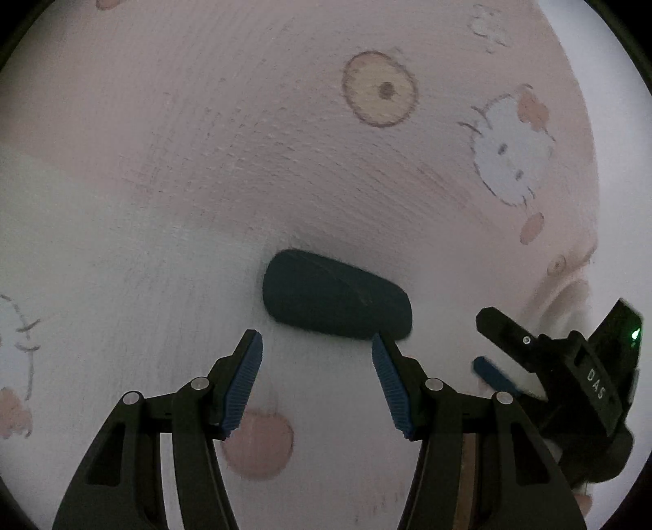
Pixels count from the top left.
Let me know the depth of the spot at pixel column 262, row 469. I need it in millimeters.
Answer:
132 mm
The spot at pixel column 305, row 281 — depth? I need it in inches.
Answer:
7.9 in
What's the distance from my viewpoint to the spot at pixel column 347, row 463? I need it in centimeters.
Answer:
16.6 cm
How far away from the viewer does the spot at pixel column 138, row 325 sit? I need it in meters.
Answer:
0.133 m
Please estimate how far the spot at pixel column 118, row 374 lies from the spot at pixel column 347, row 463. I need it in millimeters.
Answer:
189 mm
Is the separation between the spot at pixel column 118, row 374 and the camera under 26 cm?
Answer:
yes
